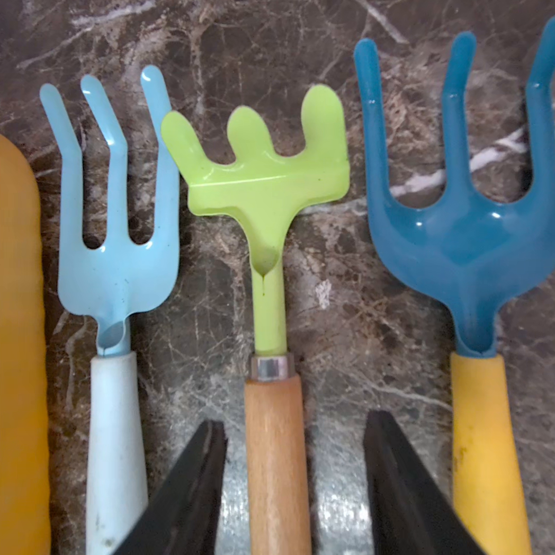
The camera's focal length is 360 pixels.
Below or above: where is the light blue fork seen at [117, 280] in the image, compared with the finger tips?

above

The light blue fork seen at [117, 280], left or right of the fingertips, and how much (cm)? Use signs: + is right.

-7.6

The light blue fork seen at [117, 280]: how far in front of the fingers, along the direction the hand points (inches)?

2.9

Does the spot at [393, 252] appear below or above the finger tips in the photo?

above

